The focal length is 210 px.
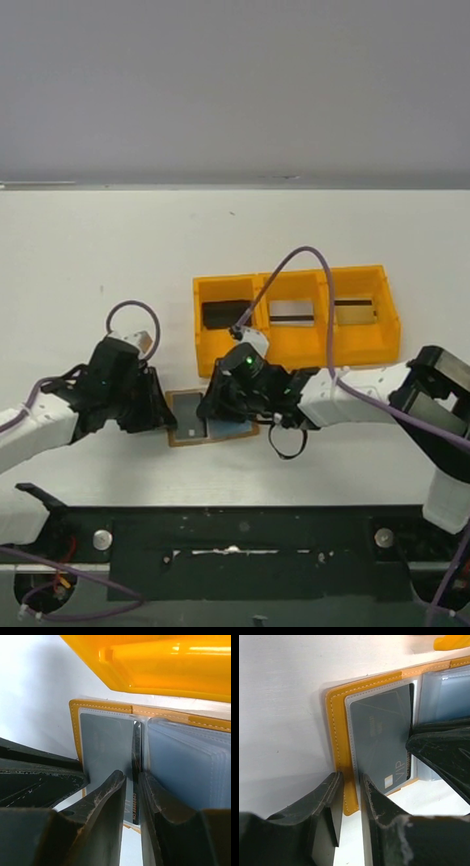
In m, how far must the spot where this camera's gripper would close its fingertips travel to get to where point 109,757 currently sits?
0.023

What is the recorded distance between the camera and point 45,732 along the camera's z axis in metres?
0.224

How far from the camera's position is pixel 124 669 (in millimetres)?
88

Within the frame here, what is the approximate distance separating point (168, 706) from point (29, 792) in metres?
0.120

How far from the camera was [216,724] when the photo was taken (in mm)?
105

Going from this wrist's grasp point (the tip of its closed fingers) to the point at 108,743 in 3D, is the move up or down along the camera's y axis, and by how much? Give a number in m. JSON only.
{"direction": "up", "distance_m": 0.023}

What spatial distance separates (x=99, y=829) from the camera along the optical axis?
0.065m

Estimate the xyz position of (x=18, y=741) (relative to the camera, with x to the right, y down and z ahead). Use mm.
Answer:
(-122, -11, 273)

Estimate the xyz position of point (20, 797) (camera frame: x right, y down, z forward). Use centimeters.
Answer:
(-7.1, 3.5, 16.2)

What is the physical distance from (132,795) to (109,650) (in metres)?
0.105

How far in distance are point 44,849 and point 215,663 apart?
6.7 cm

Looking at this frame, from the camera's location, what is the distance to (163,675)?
7.9 centimetres

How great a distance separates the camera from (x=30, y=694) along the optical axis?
0.724 feet

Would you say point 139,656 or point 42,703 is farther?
point 42,703

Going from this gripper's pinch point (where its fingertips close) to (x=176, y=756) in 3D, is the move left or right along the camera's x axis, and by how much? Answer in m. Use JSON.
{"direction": "right", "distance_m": 0.025}

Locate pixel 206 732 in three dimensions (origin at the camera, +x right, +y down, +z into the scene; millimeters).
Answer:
(49, -10, 108)

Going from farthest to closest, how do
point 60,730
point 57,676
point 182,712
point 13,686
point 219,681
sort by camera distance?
point 13,686 → point 60,730 → point 57,676 → point 182,712 → point 219,681

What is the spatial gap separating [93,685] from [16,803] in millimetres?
106

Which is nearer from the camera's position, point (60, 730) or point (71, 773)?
point (71, 773)

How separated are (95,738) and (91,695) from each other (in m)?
0.033

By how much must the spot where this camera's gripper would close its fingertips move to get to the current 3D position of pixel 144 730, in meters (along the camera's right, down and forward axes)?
(0.008, -0.030, -0.015)

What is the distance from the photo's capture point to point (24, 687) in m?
0.225

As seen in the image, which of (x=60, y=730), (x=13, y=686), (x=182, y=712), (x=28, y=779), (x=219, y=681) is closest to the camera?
(x=219, y=681)

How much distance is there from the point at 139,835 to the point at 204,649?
155mm

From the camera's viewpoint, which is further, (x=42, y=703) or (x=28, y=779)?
(x=42, y=703)

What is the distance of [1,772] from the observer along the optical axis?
146mm

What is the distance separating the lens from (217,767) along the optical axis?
108 millimetres
